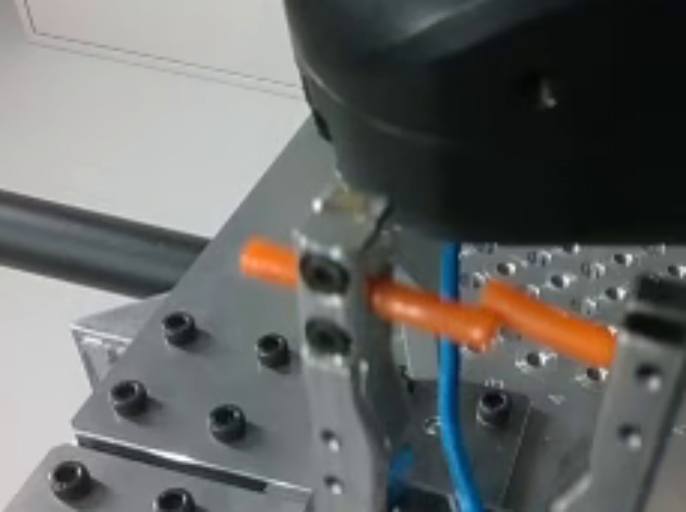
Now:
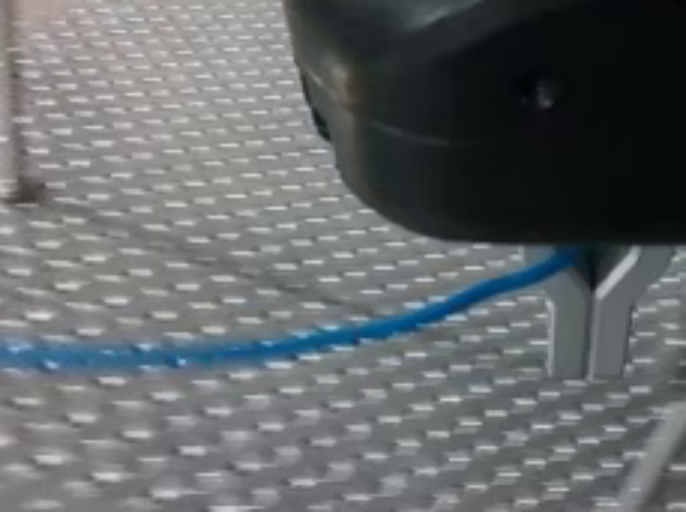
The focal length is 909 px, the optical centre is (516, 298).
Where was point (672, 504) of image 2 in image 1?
out of view
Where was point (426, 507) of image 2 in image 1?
out of view
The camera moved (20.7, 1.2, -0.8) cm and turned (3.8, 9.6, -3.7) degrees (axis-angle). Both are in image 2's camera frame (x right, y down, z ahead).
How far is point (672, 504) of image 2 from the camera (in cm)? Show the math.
In image 1: out of view, so can't triangulate
Depth ≈ 36.2 cm
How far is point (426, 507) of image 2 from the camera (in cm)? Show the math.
In image 1: out of view, so can't triangulate
Depth ≈ 32.9 cm
